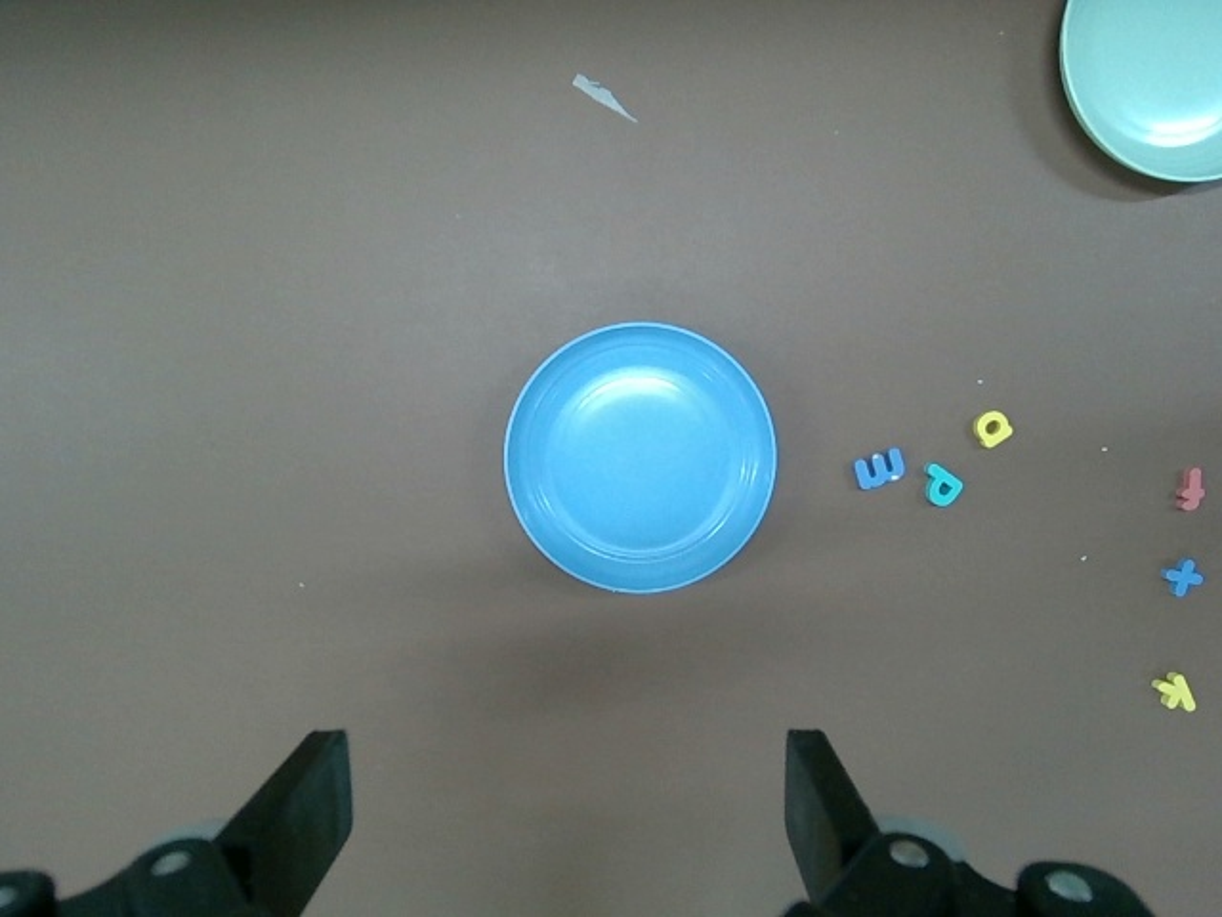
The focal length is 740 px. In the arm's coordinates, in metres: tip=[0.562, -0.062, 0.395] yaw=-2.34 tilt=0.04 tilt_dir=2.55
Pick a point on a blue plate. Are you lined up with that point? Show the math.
Blue plate: pixel (638, 440)
Where the gripper would land: (599, 482)
Gap right in the image ≈ 0.030 m
Gap up in the image ≈ 0.031 m
Image right, in the arm's axes = (cos(yaw), sin(yaw)) = (cos(-2.34), sin(-2.34)) = (-0.696, -0.718)
Image up, in the arm's axes = (-sin(yaw), cos(yaw)) = (0.718, -0.696)
Move = gap right × image right + gap up × image up = 0.030 × (-0.696, -0.718) + 0.031 × (0.718, -0.696) = (0.001, -0.043) m
New position = tip + move = (0.562, -0.062) + (0.001, -0.043) = (0.563, -0.105) m
Length of the move = √(0.001² + (-0.043)²) = 0.043 m
Lined up (within 0.02 m)? 0.043 ≥ 0.02, so no
